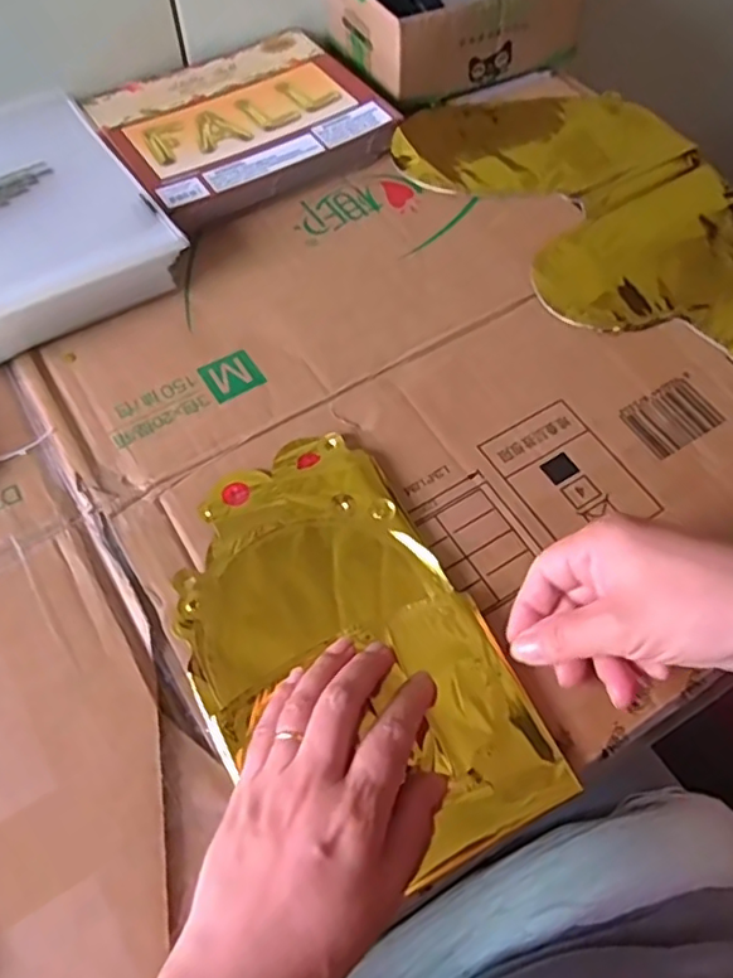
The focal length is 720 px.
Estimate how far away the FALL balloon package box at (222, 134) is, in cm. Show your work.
Opposite edges: (82, 104), (401, 116)
Physical size ≈ 25.5 cm
Size in the image = √((401 - 82)² + (116 - 104)²) = 319 px
Depth = focal length × physical size / size in the image = 720 × 25.5 / 319 = 57.6 cm
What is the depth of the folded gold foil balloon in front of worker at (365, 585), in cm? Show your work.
Opposite edges: (226, 477), (458, 866)
Physical size ≈ 23.0 cm
Size in the image = √((458 - 226)² + (866 - 477)²) = 453 px
Depth = focal length × physical size / size in the image = 720 × 23.0 / 453 = 36.6 cm
